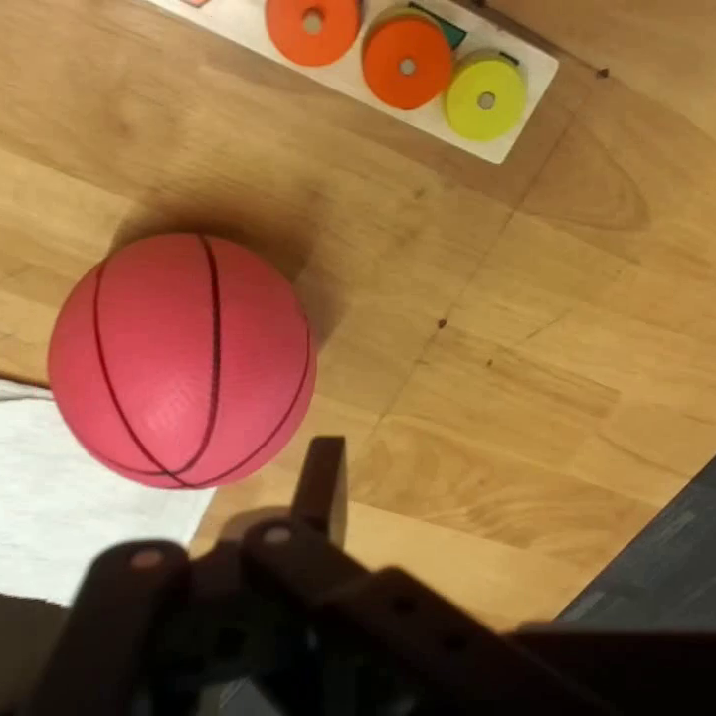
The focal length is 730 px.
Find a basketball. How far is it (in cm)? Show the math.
Pixel: (182, 361)
Endpoints: (48, 360), (315, 360)
Apparent size = 315 − 48 = 267 px
Physical size ≈ 11.4 cm
Depth = focal length × physical size / apparent size = 730 × 11.4 / 267 = 31.2 cm
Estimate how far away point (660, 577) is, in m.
2.17
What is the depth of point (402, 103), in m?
0.31
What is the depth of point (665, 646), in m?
0.09
